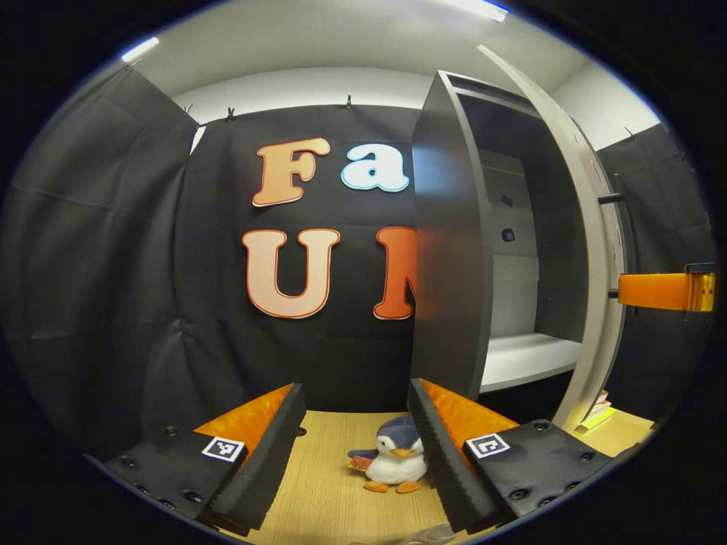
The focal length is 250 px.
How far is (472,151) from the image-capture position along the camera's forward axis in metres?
0.279

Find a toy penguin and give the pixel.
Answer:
(392, 463)

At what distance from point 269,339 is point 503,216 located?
81.0 cm

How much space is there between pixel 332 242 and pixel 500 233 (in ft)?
1.574

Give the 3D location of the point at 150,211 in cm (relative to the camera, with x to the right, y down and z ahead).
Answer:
(-73.3, -24.6, 57.0)

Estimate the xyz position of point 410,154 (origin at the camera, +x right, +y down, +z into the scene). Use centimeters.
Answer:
(17.9, -49.7, 78.7)

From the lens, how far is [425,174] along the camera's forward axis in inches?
20.22

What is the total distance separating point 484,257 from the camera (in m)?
0.271

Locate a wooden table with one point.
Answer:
(324, 492)

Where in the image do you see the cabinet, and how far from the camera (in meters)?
(453, 250), 0.371 meters

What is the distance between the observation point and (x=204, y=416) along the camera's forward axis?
60.3cm

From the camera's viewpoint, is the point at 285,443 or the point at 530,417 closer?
the point at 285,443

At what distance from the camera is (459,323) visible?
0.331m

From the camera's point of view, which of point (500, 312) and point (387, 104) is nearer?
point (500, 312)

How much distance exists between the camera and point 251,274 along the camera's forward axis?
2.325 ft

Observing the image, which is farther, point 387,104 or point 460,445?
point 387,104

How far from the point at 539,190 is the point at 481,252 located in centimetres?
51.4

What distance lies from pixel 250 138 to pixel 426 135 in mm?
724

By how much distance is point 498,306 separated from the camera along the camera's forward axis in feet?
1.817

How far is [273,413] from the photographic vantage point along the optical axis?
3.89 inches
